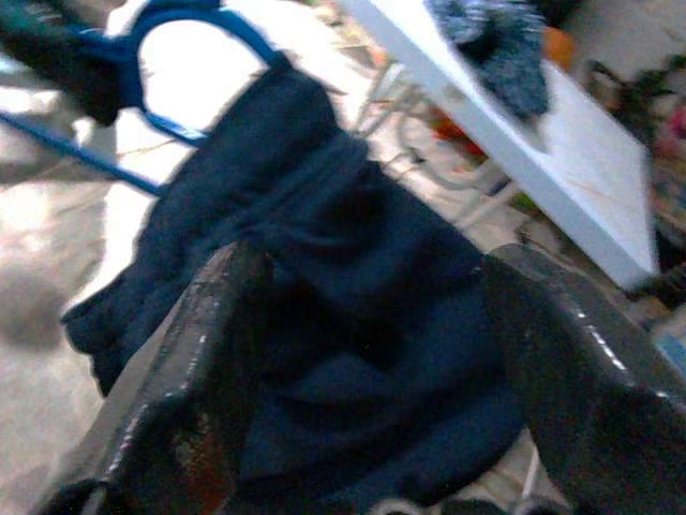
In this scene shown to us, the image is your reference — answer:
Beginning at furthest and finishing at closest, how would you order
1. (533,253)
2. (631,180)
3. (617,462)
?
(631,180) → (533,253) → (617,462)

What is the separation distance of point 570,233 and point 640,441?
2.110ft

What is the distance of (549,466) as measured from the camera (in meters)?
0.074

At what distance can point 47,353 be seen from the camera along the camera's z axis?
2.661ft

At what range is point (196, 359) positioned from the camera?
62 millimetres

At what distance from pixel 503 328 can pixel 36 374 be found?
931 mm

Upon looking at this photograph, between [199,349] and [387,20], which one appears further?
[387,20]

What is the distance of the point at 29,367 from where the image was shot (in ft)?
2.583

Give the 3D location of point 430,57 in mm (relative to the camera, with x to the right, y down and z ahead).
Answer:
(120, -269, 605)

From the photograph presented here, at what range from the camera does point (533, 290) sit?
76 millimetres

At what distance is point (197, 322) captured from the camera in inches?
2.64

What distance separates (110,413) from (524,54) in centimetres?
70.8

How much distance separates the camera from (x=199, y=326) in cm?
6.6

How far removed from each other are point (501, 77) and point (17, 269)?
3.105 ft

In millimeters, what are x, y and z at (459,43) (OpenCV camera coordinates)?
(182, -328, 688)

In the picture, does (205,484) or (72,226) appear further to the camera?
(72,226)

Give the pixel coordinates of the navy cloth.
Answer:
[323,323]

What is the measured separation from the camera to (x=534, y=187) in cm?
62.5
